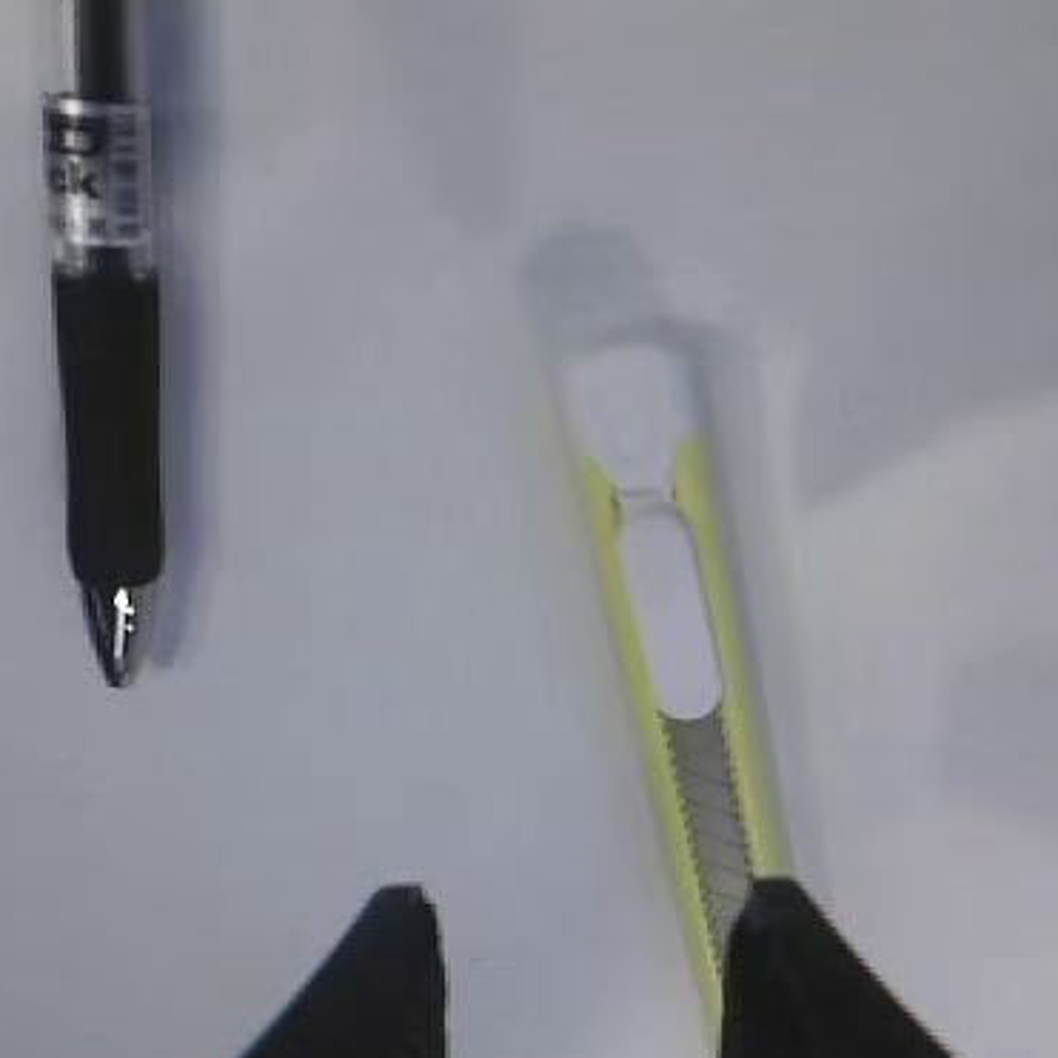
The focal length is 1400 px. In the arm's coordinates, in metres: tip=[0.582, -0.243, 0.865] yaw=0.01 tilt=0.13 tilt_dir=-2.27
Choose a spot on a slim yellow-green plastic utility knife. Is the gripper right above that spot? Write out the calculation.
Slim yellow-green plastic utility knife: at (677, 685)
Where the gripper would land: (608, 609)
Offset right in the picture ≈ 0.009 m
Offset up in the picture ≈ -0.010 m
Picture right, in the arm's axes = (cos(yaw), sin(yaw)) = (cos(0.01), sin(0.01)) = (1.000, 0.010)
Picture up, in the arm's axes = (-sin(yaw), cos(yaw)) = (-0.010, 1.000)
Move = offset right × picture right + offset up × picture up = 0.009 × (1.000, 0.010) + (-0.010) × (-0.010, 1.000) = (0.009, -0.010) m
Goal = tip + move = (0.582, -0.243) + (0.009, -0.010) = (0.591, -0.253) m
Distance to move = √(0.009² + (-0.010)²) = 0.013 m
Lined up (within 0.02 m)? 0.013 < 0.02, so yes
